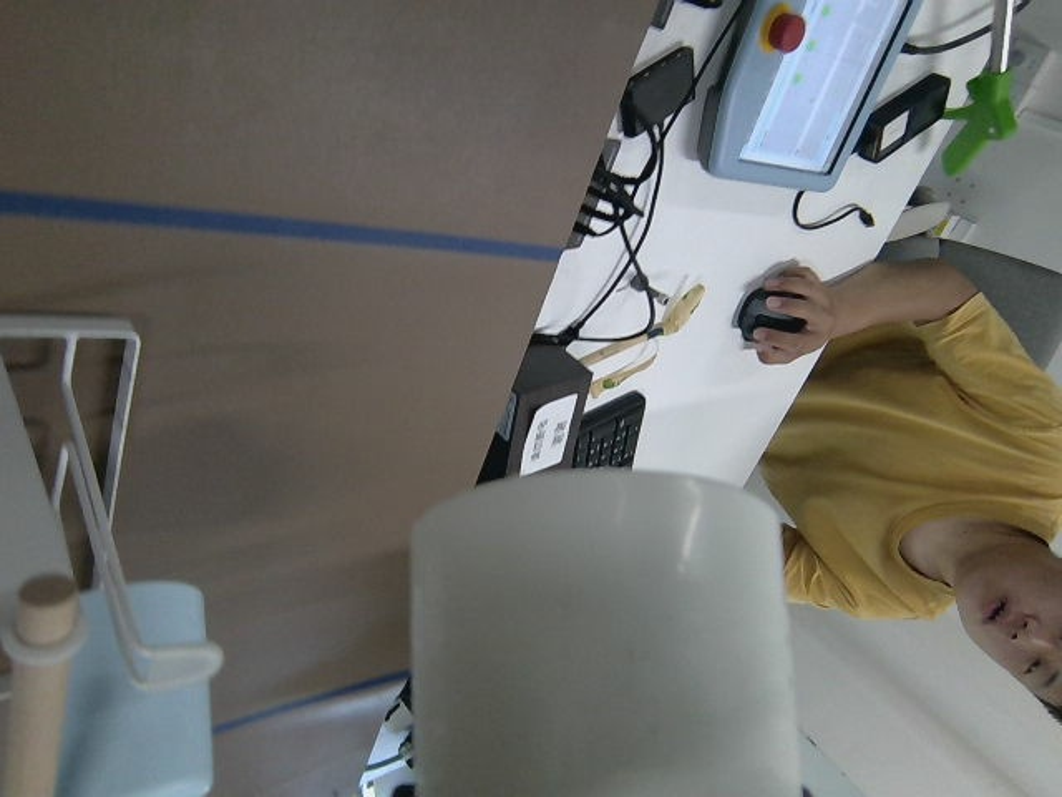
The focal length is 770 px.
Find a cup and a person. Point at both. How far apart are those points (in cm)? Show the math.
Cup: pixel (598, 640), depth ≈ 11.4 cm
Person: pixel (896, 449), depth ≈ 116.7 cm
Difference across the image ≈ 54.6 cm
Depth difference = 116.7 − 11.4 = 105.3 cm
Total distance = √(difference across the image² + depth difference²) = √(54.6² + 105.3²) = 118.6 cm
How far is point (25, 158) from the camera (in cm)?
28.7
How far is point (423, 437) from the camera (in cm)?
51.5
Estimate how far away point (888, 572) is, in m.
1.172
